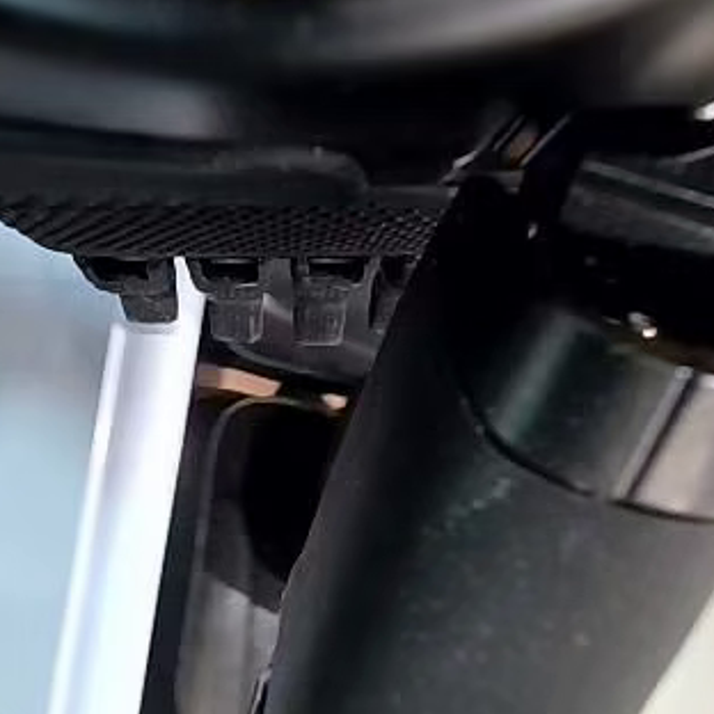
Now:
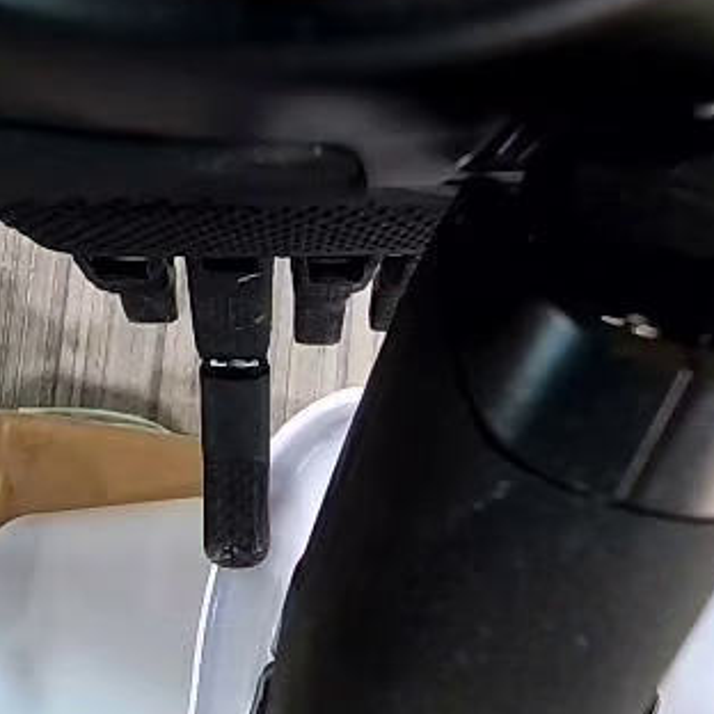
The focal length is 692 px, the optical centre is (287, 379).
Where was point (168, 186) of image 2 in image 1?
on the gripper
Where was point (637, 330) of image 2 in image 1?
on the gripper
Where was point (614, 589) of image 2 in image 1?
on the gripper
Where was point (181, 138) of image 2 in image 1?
on the gripper
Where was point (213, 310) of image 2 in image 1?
on the gripper
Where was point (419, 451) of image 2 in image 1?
on the gripper
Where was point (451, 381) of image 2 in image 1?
on the gripper
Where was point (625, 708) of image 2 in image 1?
on the gripper
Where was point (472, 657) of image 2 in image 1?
on the gripper
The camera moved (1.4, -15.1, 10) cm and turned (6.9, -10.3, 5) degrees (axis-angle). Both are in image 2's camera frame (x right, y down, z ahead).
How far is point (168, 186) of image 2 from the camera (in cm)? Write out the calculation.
Same point in image 1: it moves with the camera, so can't triangulate
Depth ≈ 6.9 cm
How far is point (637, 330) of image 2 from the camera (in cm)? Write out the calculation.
Same point in image 1: it moves with the camera, so can't triangulate
Depth ≈ 5.8 cm
